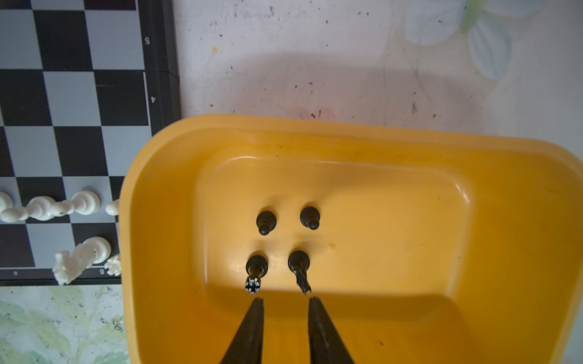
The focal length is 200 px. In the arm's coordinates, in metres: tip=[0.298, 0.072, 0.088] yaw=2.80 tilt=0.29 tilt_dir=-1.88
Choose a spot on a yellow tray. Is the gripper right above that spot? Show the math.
Yellow tray: pixel (444, 248)
Going straight down, the gripper lands at: (284, 241)
Offset right in the image ≈ 0.135 m
Offset up in the image ≈ -0.007 m
Image right, in the arm's axes = (cos(yaw), sin(yaw)) = (cos(2.80), sin(2.80)) = (-0.942, 0.335)
Image up, in the arm's axes = (-sin(yaw), cos(yaw)) = (-0.335, -0.942)
Move = offset right × image right + offset up × image up = 0.135 × (-0.942, 0.335) + (-0.007) × (-0.335, -0.942) = (-0.125, 0.052) m
Goal = tip + move = (0.298, 0.072) + (-0.125, 0.052) = (0.173, 0.124) m
Distance to move = √((-0.125)² + 0.052²) = 0.135 m
Lined up (within 0.02 m)? 0.135 ≥ 0.02, so no
